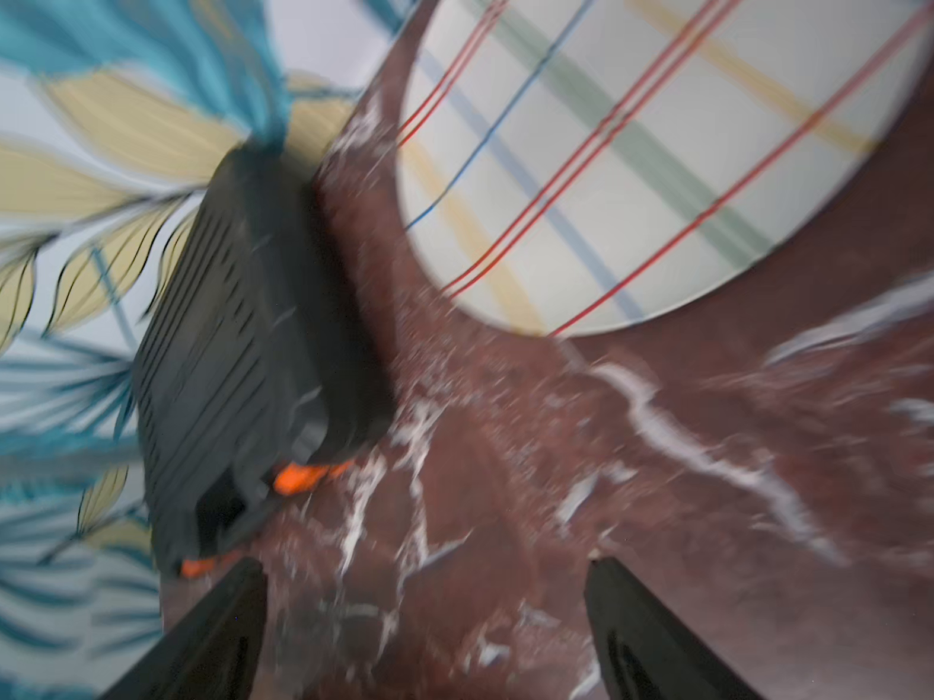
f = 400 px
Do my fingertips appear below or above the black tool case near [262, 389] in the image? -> Below.
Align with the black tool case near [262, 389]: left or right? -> Left.
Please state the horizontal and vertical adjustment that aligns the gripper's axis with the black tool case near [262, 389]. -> Left: 12.2 cm, down: 6.8 cm.
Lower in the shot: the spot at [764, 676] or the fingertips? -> The spot at [764, 676].
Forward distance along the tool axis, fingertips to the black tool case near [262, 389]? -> 18.9 cm.
